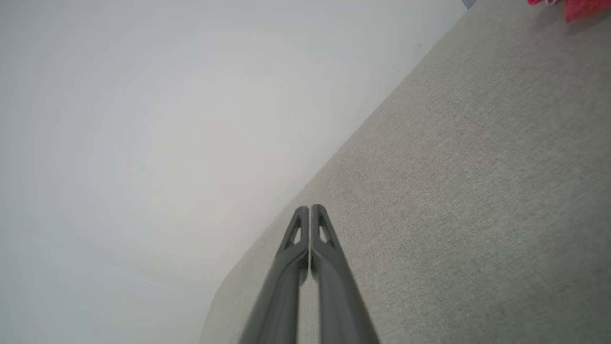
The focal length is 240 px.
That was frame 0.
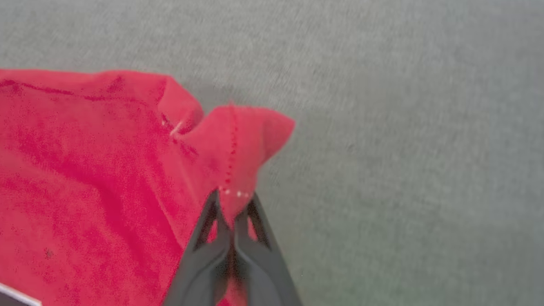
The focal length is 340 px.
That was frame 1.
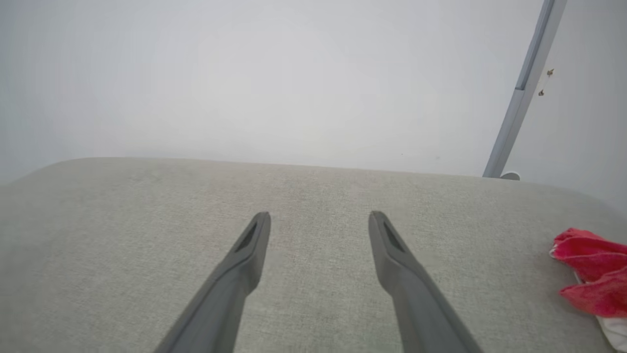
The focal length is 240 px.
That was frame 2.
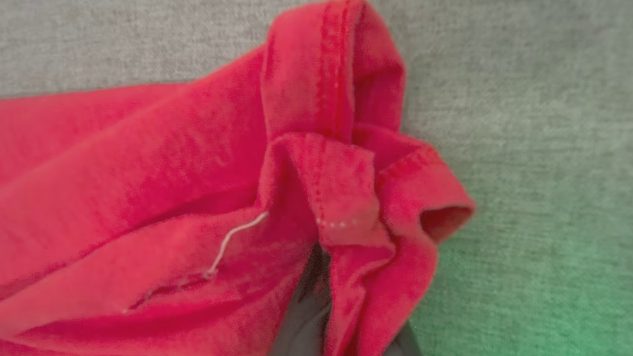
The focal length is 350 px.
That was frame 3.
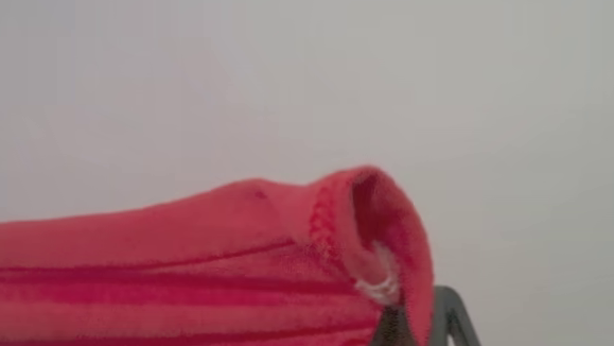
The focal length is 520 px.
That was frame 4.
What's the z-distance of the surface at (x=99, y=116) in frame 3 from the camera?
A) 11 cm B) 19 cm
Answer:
A) 11 cm
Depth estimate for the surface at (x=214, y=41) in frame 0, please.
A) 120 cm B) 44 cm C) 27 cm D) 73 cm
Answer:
B) 44 cm
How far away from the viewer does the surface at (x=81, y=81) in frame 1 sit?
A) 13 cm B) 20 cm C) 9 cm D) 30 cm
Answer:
B) 20 cm
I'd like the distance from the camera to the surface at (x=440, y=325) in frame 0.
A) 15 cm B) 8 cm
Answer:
A) 15 cm
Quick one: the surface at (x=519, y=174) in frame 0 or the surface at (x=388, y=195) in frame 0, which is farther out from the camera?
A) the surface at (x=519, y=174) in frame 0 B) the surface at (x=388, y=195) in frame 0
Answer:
B) the surface at (x=388, y=195) in frame 0
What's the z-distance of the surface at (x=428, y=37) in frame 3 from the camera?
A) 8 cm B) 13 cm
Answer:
A) 8 cm
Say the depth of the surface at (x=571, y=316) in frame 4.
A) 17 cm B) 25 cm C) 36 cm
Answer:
B) 25 cm
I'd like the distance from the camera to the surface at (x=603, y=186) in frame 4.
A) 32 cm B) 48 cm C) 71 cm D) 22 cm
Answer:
D) 22 cm
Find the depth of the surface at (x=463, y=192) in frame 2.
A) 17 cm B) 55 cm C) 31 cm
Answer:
C) 31 cm
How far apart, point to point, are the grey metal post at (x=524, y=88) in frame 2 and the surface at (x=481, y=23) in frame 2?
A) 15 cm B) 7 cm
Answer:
A) 15 cm
